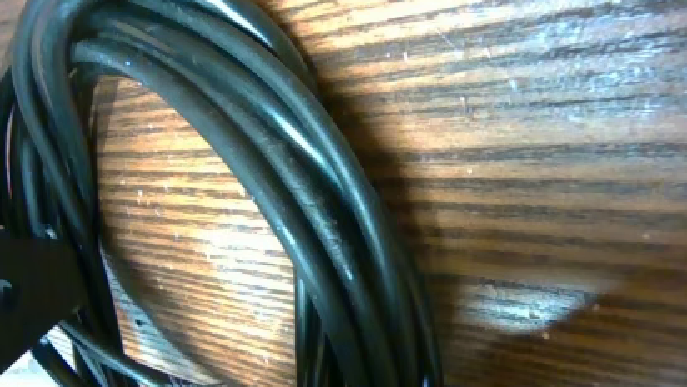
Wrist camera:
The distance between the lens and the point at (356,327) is 8 centimeters.
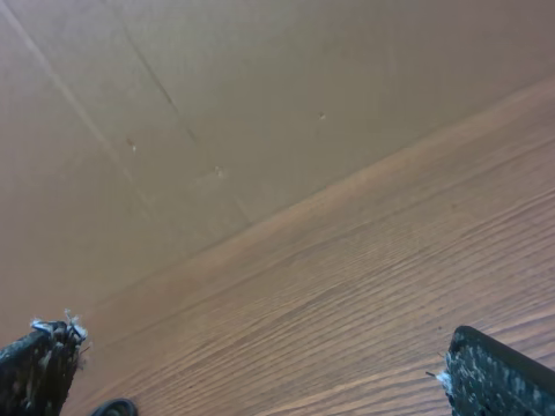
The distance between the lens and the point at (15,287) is 74 centimeters.
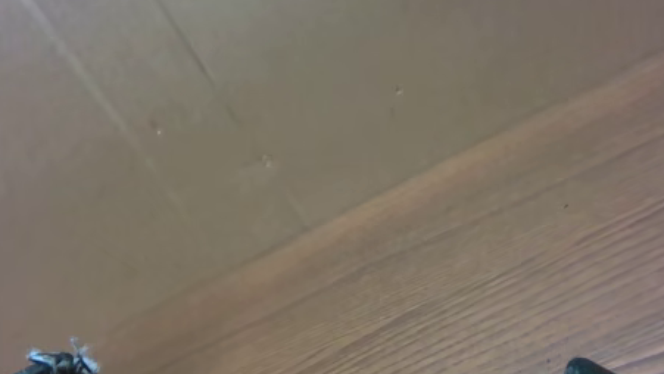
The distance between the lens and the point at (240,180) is 64 centimeters.
